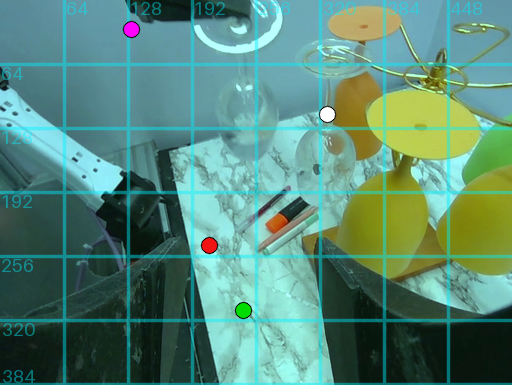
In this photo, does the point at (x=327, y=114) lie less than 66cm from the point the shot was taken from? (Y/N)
Y
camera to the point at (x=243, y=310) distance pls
About 51.2cm
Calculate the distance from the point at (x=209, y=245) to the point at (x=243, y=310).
About 14.0cm
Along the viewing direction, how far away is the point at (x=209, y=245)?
About 60.0cm
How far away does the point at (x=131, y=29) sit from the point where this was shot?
About 63.4cm
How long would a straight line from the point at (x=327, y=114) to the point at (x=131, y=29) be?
About 47.4cm
